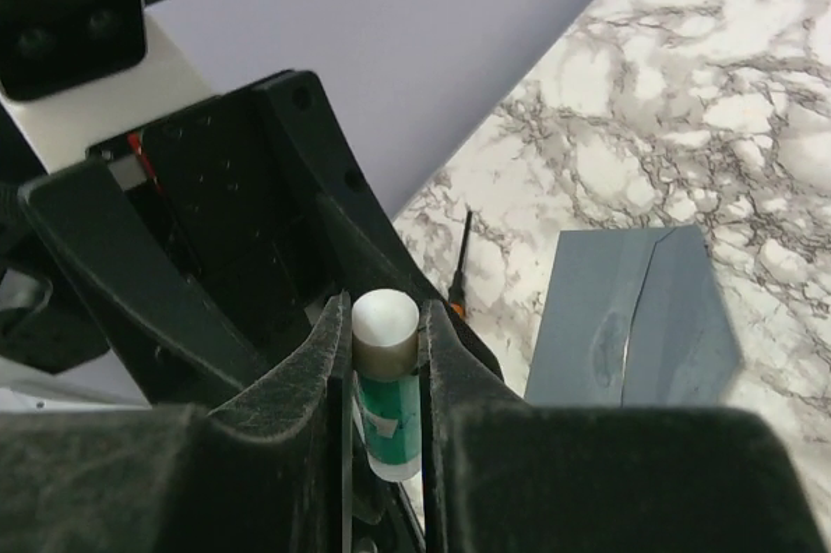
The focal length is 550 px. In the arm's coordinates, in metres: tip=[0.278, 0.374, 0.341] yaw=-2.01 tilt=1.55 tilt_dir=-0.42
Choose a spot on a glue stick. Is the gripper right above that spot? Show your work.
Glue stick: at (384, 314)
Going straight down, the gripper lands at: (722, 512)
Gap right in the image ~ 0.006 m (as if seen from straight overhead; perspective puts the point's pixel left of the landing spot)
Gap up in the image ~ -0.009 m (as if seen from straight overhead; perspective puts the point's pixel above the landing spot)
Image right, in the arm's axes = (cos(yaw), sin(yaw)) = (cos(-2.01), sin(-2.01)) = (-0.425, -0.905)
Image up, in the arm's axes = (-sin(yaw), cos(yaw)) = (0.905, -0.425)
Move = gap right * image right + gap up * image up = 0.006 * (-0.425, -0.905) + (-0.009) * (0.905, -0.425) = (-0.011, -0.002) m
Target = tip + move = (0.278, 0.374) + (-0.011, -0.002) = (0.267, 0.372) m
Distance to move = sqrt((-0.011)**2 + (-0.002)**2) = 0.011 m
Lined up (within 0.02 m)? 0.011 < 0.02, so yes
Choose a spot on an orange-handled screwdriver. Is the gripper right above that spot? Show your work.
Orange-handled screwdriver: at (457, 291)
Going straight down, the gripper lands at: (722, 512)
Gap right in the image ~ -0.186 m
Gap up in the image ~ 0.240 m
Image right, in the arm's axes = (cos(yaw), sin(yaw)) = (cos(-2.01), sin(-2.01)) = (-0.425, -0.905)
Image up, in the arm's axes = (-sin(yaw), cos(yaw)) = (0.905, -0.425)
Move = gap right * image right + gap up * image up = -0.186 * (-0.425, -0.905) + 0.240 * (0.905, -0.425) = (0.296, 0.066) m
Target = tip + move = (0.278, 0.374) + (0.296, 0.066) = (0.574, 0.440) m
Distance to move = sqrt(0.296**2 + 0.066**2) = 0.303 m
Lined up (within 0.02 m)? 0.303 >= 0.02, so no
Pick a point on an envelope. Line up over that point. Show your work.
Envelope: at (636, 333)
Going straight down, the gripper lands at: (722, 512)
Gap right in the image ~ -0.021 m
Gap up in the image ~ 0.136 m
Image right, in the arm's axes = (cos(yaw), sin(yaw)) = (cos(-2.01), sin(-2.01)) = (-0.425, -0.905)
Image up, in the arm's axes = (-sin(yaw), cos(yaw)) = (0.905, -0.425)
Move = gap right * image right + gap up * image up = -0.021 * (-0.425, -0.905) + 0.136 * (0.905, -0.425) = (0.132, -0.039) m
Target = tip + move = (0.278, 0.374) + (0.132, -0.039) = (0.410, 0.335) m
Distance to move = sqrt(0.132**2 + (-0.039)**2) = 0.138 m
Already lined up (within 0.02 m)? 0.138 >= 0.02, so no
